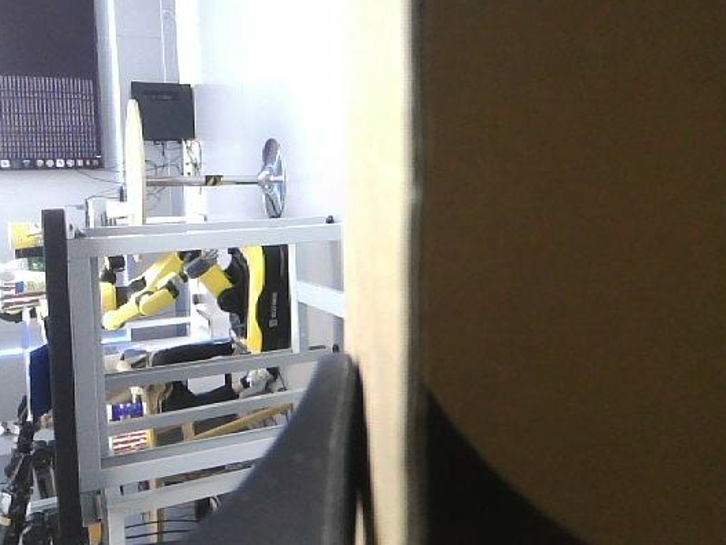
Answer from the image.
I want to know how far point (180,93) is from the camera. (in meters) Answer in a sentence. -> The depth is 3.97 meters.
Camera-to-point (26,46) range in meters? Tell me briefly. -> Looks like 3.86 meters.
Which is at a greater distance from the camera, point (60,160) or point (236,280)? Tell me briefly. -> point (60,160)
Camera distance of point (105,20) in meters? Answer in a sentence. -> It's roughly 4.01 meters from the lens.
